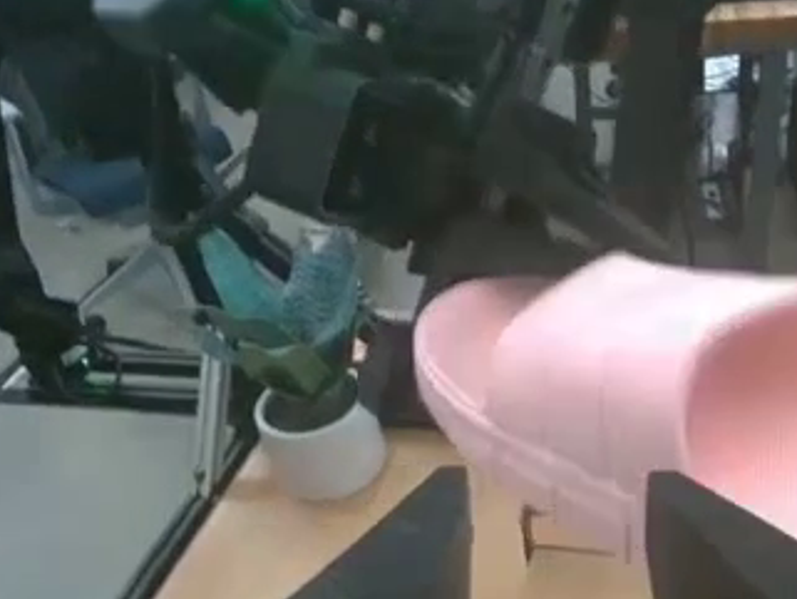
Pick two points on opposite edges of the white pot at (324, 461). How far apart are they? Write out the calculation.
Actual size ≈ 10.7 cm
Edge pixels: (261, 442), (387, 459)
Size in pixels = √((387 − 261)² + (459 − 442)²) = 127 px
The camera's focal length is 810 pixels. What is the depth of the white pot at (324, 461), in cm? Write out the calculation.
Distance from the camera = focal length × actual size / size in pixels = 810 × 10.7 / 127 = 68.2 cm
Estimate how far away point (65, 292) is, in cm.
297.0
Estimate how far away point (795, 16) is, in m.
1.619
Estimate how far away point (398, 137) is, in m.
0.283
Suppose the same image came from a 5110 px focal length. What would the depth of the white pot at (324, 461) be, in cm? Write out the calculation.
Distance from the camera = focal length × actual size / size in pixels = 5110 × 10.7 / 127 = 430.5 cm
